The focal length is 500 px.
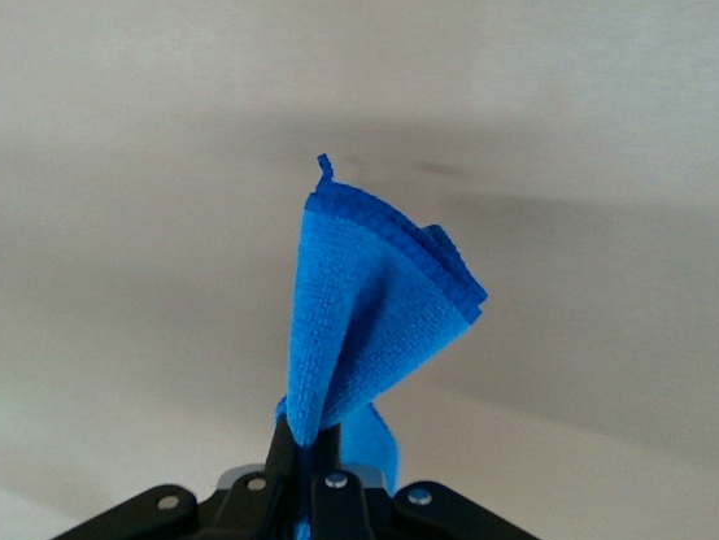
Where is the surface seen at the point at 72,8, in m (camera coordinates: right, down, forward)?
(-0.226, -0.206, 0.379)

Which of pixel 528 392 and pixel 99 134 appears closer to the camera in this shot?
pixel 528 392

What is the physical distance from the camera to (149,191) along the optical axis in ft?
1.339

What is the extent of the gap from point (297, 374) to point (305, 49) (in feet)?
0.847

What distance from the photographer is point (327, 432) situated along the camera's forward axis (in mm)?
144

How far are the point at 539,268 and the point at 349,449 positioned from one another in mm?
202

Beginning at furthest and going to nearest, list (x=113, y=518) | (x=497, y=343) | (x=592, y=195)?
1. (x=497, y=343)
2. (x=592, y=195)
3. (x=113, y=518)

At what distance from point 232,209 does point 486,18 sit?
0.727ft

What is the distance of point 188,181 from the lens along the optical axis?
15.46 inches

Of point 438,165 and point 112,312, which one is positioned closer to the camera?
point 438,165

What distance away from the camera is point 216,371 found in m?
0.443

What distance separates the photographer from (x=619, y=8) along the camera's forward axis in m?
0.270

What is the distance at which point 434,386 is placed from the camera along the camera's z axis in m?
0.377

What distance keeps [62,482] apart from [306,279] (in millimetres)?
590

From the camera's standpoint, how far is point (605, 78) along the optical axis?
28.3 centimetres

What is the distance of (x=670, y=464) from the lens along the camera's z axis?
338 millimetres

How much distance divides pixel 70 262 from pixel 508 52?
416mm

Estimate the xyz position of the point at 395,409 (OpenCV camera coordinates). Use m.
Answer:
(0.027, 0.109, 0.394)

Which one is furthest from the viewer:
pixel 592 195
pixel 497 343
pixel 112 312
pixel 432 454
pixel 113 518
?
pixel 112 312

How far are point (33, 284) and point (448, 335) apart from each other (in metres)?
0.494

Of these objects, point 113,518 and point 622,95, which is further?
point 622,95

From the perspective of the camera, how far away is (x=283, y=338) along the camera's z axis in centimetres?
40.9

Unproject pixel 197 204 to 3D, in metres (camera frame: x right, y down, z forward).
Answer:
(-0.129, -0.052, 0.396)
